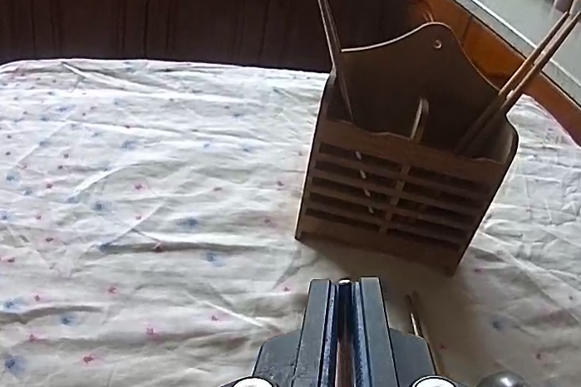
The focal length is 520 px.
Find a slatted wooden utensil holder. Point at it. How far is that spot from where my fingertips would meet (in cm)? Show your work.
Where the fingertips would meet: pixel (337, 296), depth: about 13.1 cm
Slatted wooden utensil holder: pixel (388, 184), depth: about 38.5 cm
Forward = object depth - fingertip depth = 38.5 - 13.1 = 25.4 cm
Right of the fingertips: about 3.8 cm
Down from the fingertips: about -1.8 cm
Total distance = sqrt(forward^2 + right^2 + down^2) = sqrt(25.4^2 + 3.8^2 + (-1.8)^2) = 25.7 cm
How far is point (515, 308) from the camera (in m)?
0.406
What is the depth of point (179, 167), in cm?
45.8
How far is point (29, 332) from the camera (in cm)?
28.1
